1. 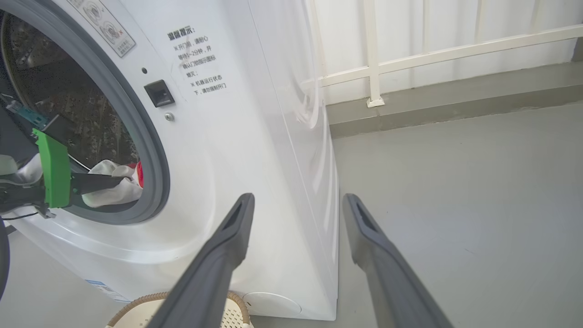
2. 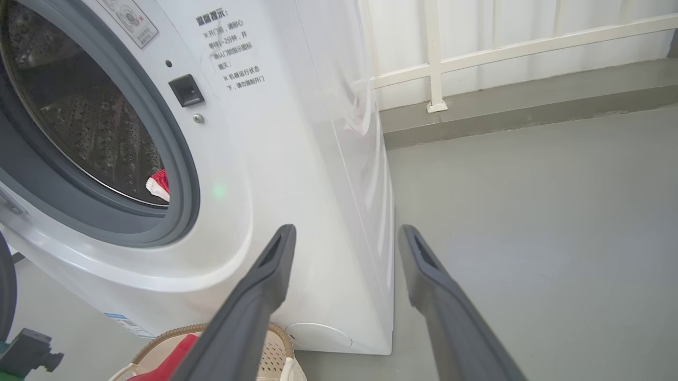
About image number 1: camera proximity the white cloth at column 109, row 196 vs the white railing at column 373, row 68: the white cloth
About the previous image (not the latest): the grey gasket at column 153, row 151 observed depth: 24.2 cm
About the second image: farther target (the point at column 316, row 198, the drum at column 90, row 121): the drum at column 90, row 121
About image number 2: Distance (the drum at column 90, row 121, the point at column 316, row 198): 56.9 cm
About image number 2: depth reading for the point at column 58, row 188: 36.0 cm
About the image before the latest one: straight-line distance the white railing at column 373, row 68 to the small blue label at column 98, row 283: 110.7 cm
